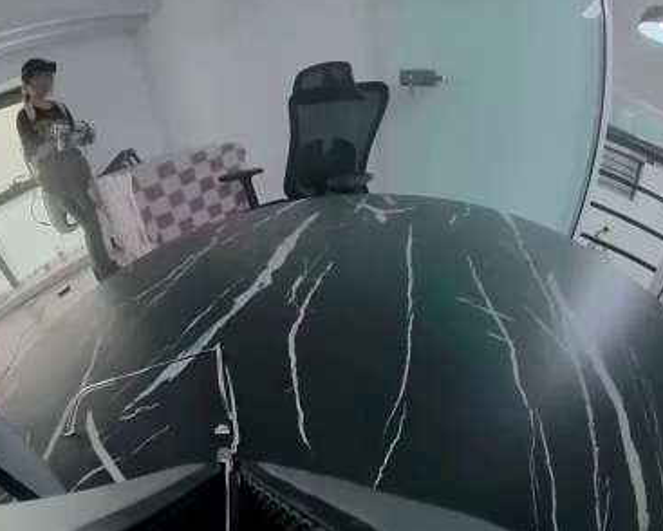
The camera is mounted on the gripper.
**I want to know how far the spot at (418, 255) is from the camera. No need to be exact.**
~0.3 m

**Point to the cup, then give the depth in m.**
not found

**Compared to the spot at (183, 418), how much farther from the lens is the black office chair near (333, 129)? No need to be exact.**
~1.2 m

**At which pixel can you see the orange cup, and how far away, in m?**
orange cup not found

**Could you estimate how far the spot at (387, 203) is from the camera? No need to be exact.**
~0.5 m

